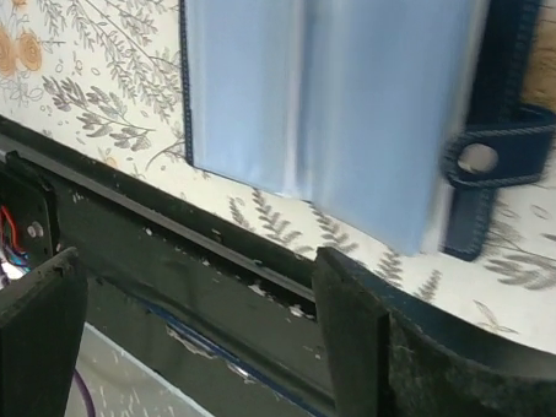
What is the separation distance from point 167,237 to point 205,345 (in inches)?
2.90

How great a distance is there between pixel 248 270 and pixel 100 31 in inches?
6.53

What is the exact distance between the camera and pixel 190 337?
1.136ft

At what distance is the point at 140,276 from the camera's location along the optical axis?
0.362m

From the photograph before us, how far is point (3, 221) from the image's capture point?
43.6cm

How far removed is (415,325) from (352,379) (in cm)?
2.9

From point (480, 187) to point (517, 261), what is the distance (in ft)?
0.166

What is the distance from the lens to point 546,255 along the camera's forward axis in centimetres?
20.8

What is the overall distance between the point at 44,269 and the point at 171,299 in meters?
0.240

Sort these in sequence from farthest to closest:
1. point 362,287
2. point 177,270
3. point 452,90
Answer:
point 177,270 > point 452,90 > point 362,287

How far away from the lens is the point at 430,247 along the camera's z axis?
0.674ft

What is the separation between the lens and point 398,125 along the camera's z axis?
200 mm

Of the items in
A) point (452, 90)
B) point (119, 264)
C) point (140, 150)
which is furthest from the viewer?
point (119, 264)

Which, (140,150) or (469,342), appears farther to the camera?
(140,150)

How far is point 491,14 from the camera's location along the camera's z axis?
175 millimetres

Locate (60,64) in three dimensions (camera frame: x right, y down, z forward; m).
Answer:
(-0.144, -0.096, 0.334)

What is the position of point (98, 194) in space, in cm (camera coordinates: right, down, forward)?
(-12.7, -1.0, 36.1)

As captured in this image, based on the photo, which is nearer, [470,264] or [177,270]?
[470,264]

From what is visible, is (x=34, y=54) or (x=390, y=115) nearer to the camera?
(x=390, y=115)

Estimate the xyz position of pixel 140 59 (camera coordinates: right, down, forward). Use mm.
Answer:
(-78, -84, 290)

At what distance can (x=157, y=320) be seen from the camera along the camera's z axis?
363 mm

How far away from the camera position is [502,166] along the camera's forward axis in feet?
0.587

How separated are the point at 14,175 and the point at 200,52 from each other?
0.244 meters
